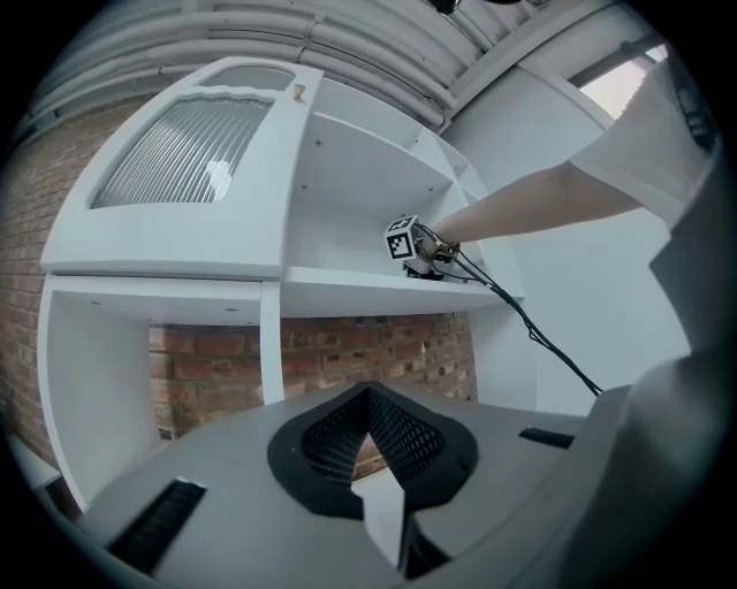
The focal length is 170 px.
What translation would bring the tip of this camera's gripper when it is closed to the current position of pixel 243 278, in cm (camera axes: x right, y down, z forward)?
(-11.0, -6.6, 1.5)

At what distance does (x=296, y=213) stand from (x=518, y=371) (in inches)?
34.75

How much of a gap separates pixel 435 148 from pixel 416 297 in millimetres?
554

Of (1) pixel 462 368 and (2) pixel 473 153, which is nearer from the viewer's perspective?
(1) pixel 462 368

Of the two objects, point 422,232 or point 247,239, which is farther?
point 422,232

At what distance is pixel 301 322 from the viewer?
432 mm

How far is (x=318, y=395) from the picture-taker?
90 millimetres

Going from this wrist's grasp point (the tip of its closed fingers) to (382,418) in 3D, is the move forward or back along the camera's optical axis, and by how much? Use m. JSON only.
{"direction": "back", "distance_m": 0.025}

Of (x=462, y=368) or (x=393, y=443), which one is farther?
(x=462, y=368)

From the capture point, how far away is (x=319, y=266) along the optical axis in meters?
0.424

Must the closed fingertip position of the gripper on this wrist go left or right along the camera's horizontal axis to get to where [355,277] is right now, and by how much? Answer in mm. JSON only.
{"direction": "left", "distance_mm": 22}

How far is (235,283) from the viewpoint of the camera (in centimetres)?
12.0

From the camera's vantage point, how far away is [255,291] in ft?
0.416

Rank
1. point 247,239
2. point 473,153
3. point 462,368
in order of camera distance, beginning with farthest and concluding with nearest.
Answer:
point 473,153, point 462,368, point 247,239

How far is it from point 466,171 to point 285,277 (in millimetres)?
911

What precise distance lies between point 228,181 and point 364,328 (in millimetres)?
468

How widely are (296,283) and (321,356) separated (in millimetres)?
340

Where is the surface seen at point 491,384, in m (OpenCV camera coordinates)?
(0.486, 0.358, 0.561)

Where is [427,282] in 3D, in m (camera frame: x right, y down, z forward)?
(0.081, -0.017, 0.231)

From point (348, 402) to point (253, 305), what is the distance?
12.1 centimetres

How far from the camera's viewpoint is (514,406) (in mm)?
468

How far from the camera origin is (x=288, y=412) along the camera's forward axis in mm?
69

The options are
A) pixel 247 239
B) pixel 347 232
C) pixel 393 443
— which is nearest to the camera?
pixel 393 443

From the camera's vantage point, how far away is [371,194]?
446 millimetres

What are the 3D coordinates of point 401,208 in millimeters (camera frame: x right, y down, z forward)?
(104, -272, 513)

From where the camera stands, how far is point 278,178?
0.142 m

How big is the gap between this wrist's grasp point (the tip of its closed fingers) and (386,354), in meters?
0.450
